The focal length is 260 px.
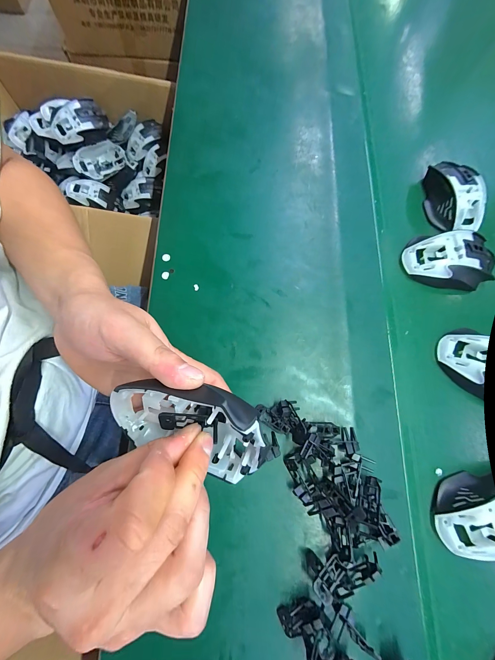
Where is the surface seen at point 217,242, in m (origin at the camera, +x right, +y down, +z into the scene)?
(-0.043, -0.117, 0.350)

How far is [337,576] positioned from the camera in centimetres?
23.7

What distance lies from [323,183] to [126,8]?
3.134ft

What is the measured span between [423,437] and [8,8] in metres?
2.542

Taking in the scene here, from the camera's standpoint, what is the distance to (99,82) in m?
0.596

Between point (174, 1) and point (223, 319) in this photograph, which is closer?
point (223, 319)

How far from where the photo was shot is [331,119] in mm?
419

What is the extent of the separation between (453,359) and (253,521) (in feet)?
0.950

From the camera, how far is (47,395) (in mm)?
276

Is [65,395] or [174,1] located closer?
[65,395]

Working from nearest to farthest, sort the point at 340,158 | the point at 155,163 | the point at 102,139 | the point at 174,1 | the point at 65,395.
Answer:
the point at 65,395 → the point at 340,158 → the point at 102,139 → the point at 155,163 → the point at 174,1

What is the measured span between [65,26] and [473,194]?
49.04 inches

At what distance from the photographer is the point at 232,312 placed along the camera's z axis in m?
0.323

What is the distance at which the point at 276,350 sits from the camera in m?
0.312

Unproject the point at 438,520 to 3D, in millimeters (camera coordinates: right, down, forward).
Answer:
(193, 195, 265)

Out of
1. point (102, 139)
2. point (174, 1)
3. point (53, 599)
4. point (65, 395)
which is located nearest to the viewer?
point (53, 599)

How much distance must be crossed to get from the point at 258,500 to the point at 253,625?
10.3 centimetres

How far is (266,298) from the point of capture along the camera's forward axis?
1.079 feet

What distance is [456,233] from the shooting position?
0.332 metres

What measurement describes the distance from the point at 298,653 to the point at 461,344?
35.6 centimetres

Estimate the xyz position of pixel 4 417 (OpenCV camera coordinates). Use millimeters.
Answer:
(-231, 84, 228)

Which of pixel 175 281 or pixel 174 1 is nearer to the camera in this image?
pixel 175 281

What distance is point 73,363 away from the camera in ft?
0.653
